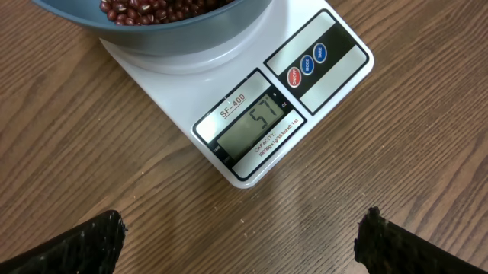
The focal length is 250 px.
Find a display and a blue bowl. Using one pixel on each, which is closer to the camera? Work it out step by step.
Display: at (264, 113), depth ≈ 18.4 cm
Blue bowl: at (192, 35), depth ≈ 12.1 cm
Comparison: 12.1 < 18.4
Closer to the camera: blue bowl
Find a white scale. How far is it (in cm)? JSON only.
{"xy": [246, 93], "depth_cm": 18.3}
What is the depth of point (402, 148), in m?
0.20
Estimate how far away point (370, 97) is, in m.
0.21
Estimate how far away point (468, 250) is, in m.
0.19
